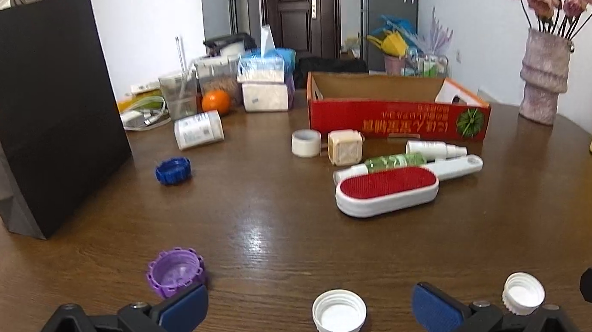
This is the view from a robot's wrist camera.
A gripper sweeps horizontally across the image from the left edge to the right edge. Which does it pass first, the tape roll at (305, 141) or the purple cap at (175, 273)?
the purple cap
Which side of the image is free of the open red box at (399, 118), left or right?
left
Which direction should the wooden cube at (346, 147) be nudged, left or right, to bring it sideways toward the purple cap at (175, 273) in the picture?
left
To make 'the wooden cube at (346, 147) is ___ the camera than the purple cap at (175, 273)' false, which would you put in the blank, closer to or farther from?
closer to
If x runs from the photo's left edge rightward, is the red lint brush at (387, 191)'s x minus the blue cap at (172, 170)'s x negative?
no
